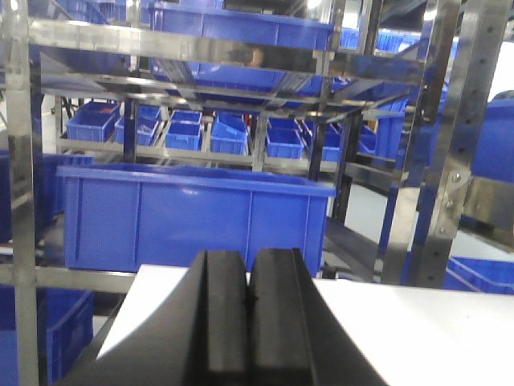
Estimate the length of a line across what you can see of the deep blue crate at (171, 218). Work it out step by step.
True size: about 43.6 cm
Endpoints: (66, 216), (324, 221)
Size in the image = sqrt((324 - 66)^2 + (221 - 216)^2) = 258 px
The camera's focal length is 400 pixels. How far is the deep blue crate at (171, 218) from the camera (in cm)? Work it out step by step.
Distance = focal length * true size / size in the image = 400 * 43.6 / 258 = 67.6 cm
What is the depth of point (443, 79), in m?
0.63
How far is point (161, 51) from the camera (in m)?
0.60
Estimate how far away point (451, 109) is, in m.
0.68
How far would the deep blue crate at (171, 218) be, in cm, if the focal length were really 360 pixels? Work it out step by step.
Distance = focal length * true size / size in the image = 360 * 43.6 / 258 = 60.8 cm
